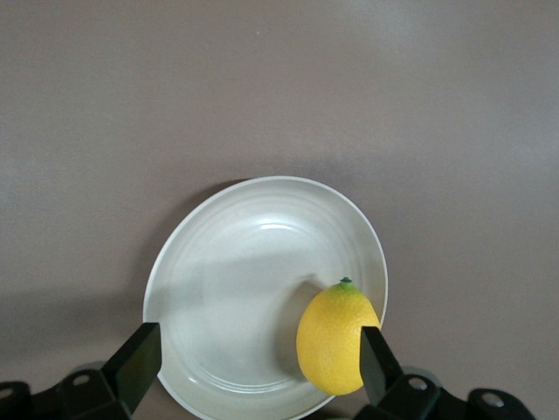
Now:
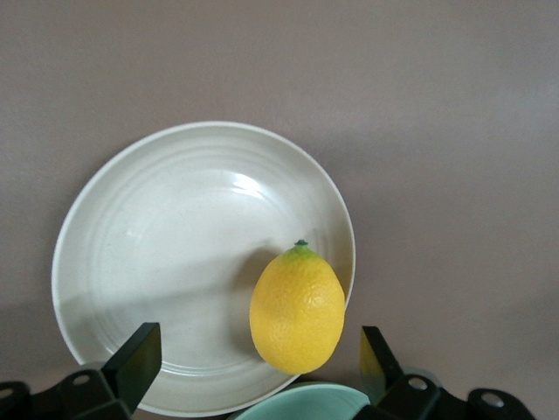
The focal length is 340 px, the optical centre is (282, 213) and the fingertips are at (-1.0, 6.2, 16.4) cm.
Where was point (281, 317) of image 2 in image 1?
[330, 344]
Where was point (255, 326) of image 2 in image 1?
[304, 351]
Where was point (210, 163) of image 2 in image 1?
[269, 207]
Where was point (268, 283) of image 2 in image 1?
[318, 314]
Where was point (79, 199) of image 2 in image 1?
[171, 238]
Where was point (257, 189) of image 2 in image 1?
[305, 229]
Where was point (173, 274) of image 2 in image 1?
[233, 302]
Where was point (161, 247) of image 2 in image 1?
[224, 278]
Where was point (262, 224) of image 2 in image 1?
[308, 260]
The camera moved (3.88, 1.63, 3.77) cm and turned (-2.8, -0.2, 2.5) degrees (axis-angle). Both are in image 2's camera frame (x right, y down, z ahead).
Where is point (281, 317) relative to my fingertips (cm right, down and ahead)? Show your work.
Same point in image 1: (330, 344)
Lens distortion: small
With the camera's turn undone = (330, 344) rotated by (2.8, 0.2, -2.5) degrees = (336, 323)
Disparity in x = 336 − 281 = 55 px
Pixels from centre = 336 − 282 = 54 px
Depth = (focal length × move right − pixels from centre × move ahead) / disparity = (340 × 3.88 − 54 × 3.77) / 55 = (1319.2 − 203.58) / 55 = 1115.62 / 55 = 20.3 cm
Right of the camera = (x − centre x) × depth / focal length = (281 − 282) × 20.3 / 340 = -0.1 cm
Down from the camera = (y − centre y) × depth / focal length = (317 − 213) × 20.3 / 340 = 6.2 cm
From the fingertips = (right, down, depth) − fingertips = (-0.1, 6.2, 20.3) − (-1.0, 6.2, 16.4) = (0.9, 0.0, 3.9) cm
Between the fingers? no
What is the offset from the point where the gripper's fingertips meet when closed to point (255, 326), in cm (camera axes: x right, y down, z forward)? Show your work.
Same point in image 1: (304, 351)
Lens distortion: small
With the camera's turn undone = (304, 351) rotated by (2.8, 0.2, -2.5) degrees = (310, 331)
Disparity in x = 310 − 255 = 55 px
Pixels from centre = 310 − 282 = 28 px
Depth = (focal length × move right − pixels from centre × move ahead) / disparity = (340 × 3.88 − 28 × 3.77) / 55 = (1319.2 − 105.56) / 55 = 1213.64 / 55 = 22.1 cm
Right of the camera = (x − centre x) × depth / focal length = (255 − 282) × 22.1 / 340 = -1.8 cm
Down from the camera = (y − centre y) × depth / focal length = (326 − 213) × 22.1 / 340 = 7.3 cm
From the fingertips = (right, down, depth) − fingertips = (-1.8, 7.3, 22.1) − (-1.0, 6.2, 16.4) = (-0.8, 1.1, 5.7) cm
Between the fingers? no
